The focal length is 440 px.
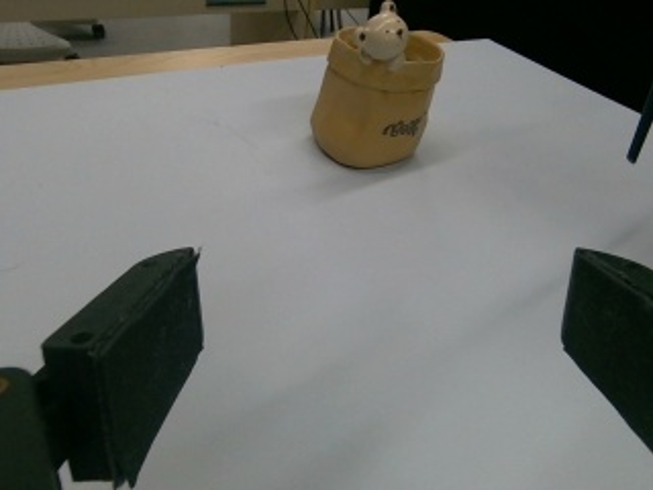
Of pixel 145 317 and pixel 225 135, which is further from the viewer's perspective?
pixel 225 135

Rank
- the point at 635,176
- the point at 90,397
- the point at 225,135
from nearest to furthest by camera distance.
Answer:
the point at 90,397, the point at 225,135, the point at 635,176

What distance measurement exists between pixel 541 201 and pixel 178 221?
0.253 m

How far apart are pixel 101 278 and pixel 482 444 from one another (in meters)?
0.189

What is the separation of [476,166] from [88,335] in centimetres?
32.9

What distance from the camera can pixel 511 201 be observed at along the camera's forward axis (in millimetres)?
316

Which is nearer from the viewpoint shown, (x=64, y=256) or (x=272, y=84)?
(x=64, y=256)

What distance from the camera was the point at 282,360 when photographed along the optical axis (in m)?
0.196

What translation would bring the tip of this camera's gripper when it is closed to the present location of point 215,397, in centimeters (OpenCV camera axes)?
(-5.7, 5.4, 6.7)

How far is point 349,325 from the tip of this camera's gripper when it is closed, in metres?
0.107

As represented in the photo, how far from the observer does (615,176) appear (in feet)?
1.200

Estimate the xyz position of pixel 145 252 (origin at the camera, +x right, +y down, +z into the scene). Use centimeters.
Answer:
(-9.4, 0.4, 23.3)

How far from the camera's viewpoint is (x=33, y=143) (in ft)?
0.943

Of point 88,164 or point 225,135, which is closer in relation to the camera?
point 88,164

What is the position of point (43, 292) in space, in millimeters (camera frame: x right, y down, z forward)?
(-131, 22, 206)

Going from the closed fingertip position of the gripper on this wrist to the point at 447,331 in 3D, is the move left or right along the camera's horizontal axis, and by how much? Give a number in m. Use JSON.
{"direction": "right", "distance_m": 0.049}

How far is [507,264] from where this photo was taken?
26.4 cm

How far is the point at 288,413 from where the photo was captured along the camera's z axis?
7.05 inches

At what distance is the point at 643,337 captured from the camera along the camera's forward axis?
7.2 cm

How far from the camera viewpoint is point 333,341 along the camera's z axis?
207mm

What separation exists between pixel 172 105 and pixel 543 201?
0.961ft

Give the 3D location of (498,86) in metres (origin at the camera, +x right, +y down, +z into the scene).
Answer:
(0.190, -0.174, 0.482)

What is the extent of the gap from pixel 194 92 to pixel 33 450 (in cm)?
36.3

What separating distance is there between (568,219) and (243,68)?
31.2cm

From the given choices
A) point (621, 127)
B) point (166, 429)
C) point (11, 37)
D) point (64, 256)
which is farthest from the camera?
point (11, 37)

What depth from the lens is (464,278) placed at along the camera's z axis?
0.251 meters

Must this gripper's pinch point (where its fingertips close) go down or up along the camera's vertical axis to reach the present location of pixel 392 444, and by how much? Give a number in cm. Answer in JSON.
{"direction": "down", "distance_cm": 7.2}
